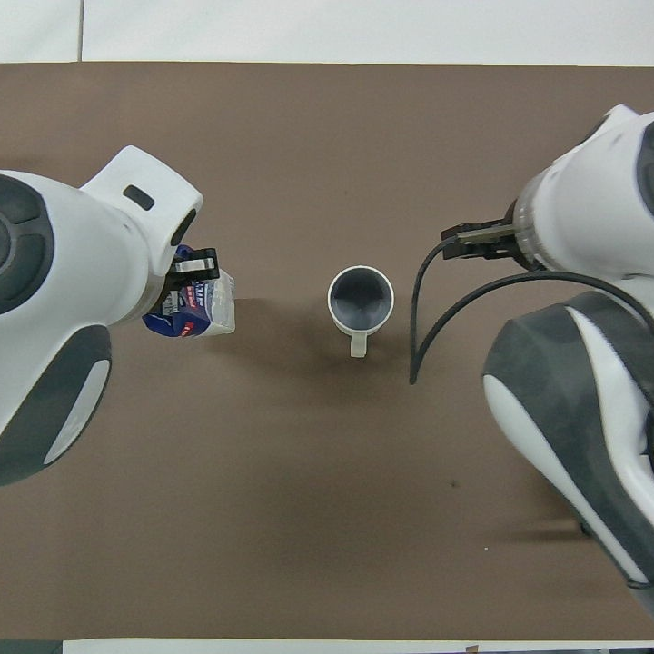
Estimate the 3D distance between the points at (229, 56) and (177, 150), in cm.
15.6
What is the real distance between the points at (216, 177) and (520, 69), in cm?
46.1
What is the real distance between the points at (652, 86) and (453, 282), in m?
0.405
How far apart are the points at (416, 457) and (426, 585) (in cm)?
16.6
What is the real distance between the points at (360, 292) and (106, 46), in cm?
51.9
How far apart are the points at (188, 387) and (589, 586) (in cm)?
59.4
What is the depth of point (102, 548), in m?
0.819
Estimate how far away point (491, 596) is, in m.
0.815
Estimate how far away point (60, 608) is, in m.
0.809
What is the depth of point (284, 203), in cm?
87.8
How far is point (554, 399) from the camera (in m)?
0.327
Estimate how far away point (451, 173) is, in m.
0.881
